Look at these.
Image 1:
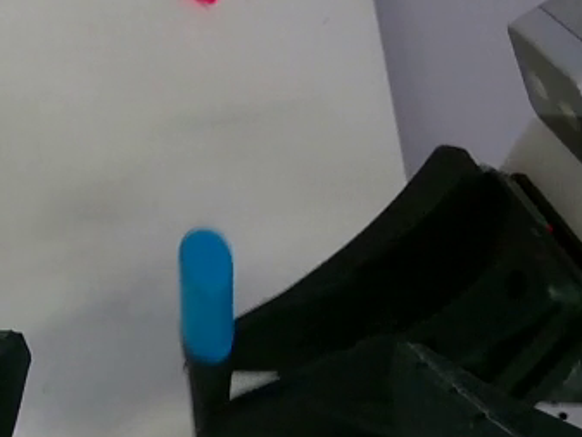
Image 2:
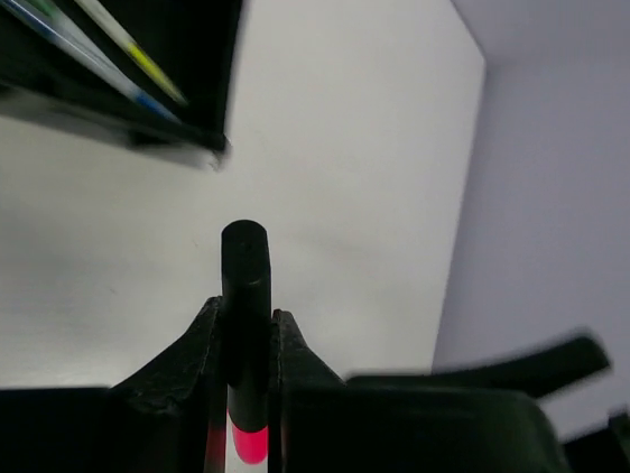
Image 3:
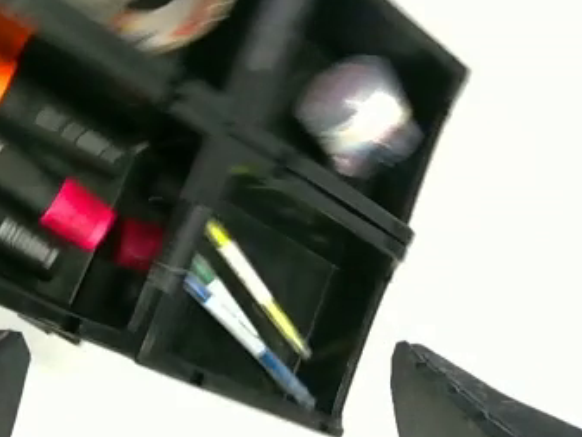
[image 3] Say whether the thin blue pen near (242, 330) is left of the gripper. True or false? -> False.
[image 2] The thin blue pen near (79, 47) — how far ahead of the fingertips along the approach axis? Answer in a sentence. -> Only counting the approach direction, the thin blue pen near (79, 47) is forward of the fingertip plane by 6.9 inches.
